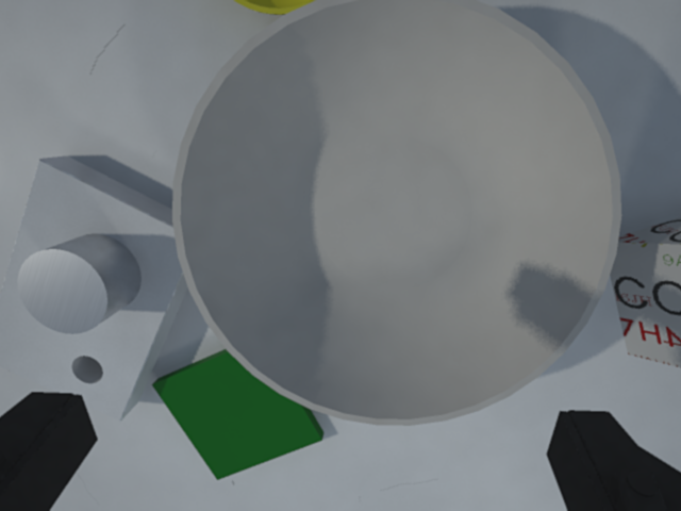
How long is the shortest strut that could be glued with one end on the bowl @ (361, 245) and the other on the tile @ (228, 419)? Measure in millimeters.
22 mm
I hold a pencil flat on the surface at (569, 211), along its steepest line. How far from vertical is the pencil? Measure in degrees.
38 deg
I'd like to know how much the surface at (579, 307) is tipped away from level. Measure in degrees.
61 deg
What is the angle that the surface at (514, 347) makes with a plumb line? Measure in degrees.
36 deg
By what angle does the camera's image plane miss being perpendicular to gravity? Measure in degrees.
18 deg
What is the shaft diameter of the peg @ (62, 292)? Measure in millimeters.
34 mm
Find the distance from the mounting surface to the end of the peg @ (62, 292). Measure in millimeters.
23 mm
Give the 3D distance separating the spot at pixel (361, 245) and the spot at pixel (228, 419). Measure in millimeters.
112 mm
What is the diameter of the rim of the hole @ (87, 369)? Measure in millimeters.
15 mm
